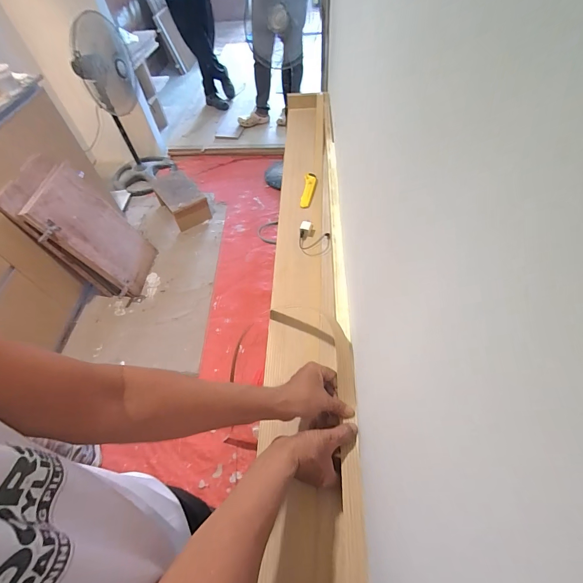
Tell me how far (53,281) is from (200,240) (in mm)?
799

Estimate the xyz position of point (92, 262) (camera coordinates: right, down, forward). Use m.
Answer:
(-0.977, -0.140, 1.525)

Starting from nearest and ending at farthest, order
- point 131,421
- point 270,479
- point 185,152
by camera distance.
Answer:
point 131,421
point 270,479
point 185,152

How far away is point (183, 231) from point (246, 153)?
90.7cm

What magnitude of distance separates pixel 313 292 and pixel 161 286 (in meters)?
1.37

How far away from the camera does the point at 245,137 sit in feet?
8.38

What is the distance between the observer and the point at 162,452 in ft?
4.18

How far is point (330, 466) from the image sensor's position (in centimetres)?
44.6

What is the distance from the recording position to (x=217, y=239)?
2063mm

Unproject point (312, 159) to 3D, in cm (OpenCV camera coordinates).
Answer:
(8.5, -53.6, 126.5)

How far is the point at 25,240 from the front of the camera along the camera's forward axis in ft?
4.23

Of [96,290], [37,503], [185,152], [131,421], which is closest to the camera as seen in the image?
[37,503]

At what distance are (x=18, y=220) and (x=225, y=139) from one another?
1.74m

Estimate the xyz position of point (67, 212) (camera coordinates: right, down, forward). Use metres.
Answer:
(-1.044, -0.371, 1.449)

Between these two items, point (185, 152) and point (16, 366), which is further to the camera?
point (185, 152)

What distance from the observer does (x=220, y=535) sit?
31.7 cm

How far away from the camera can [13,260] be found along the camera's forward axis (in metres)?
1.27

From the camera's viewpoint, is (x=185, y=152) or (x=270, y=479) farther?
(x=185, y=152)

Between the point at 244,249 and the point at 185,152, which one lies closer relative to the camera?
the point at 244,249

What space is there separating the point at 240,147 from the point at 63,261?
1635 millimetres

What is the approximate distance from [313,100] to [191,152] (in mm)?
1685

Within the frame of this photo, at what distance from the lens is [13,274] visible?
128.0cm

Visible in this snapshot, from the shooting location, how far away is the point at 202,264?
1903mm
